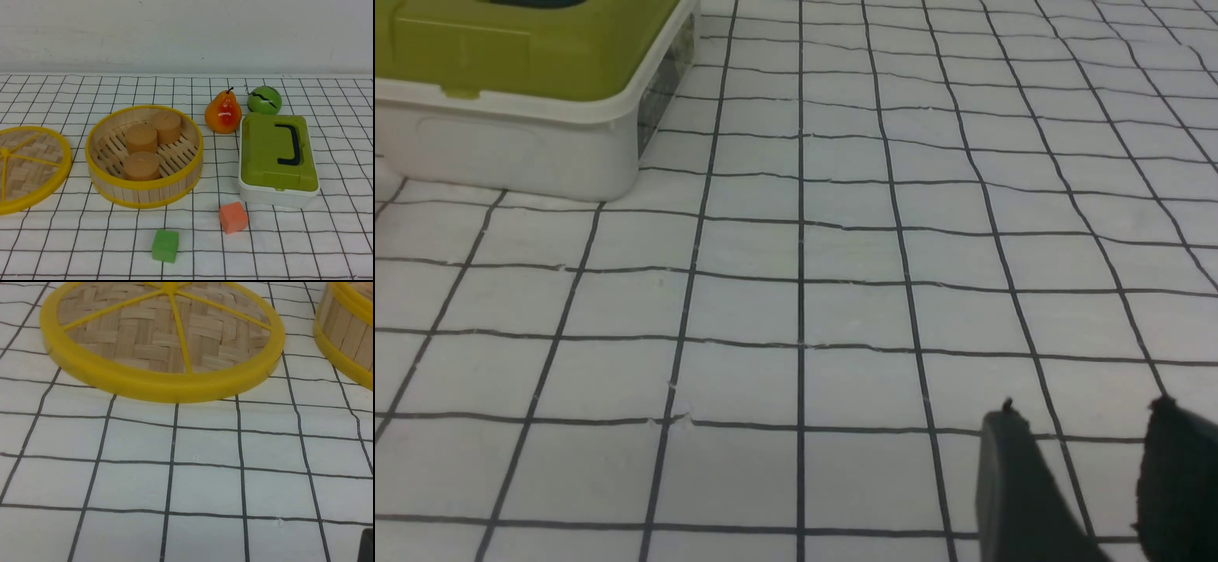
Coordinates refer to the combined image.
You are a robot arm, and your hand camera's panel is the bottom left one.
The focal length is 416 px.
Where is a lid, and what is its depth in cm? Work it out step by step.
Location: (162, 333)
Endpoints: (44, 342), (284, 342)
Size in the image = 284 − 44 = 240 px
Real size ≈ 21.4 cm
Depth = focal length × real size / size in the image = 416 × 21.4 / 240 = 37.1 cm
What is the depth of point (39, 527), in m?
0.244
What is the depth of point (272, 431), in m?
0.332
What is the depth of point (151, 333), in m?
0.358
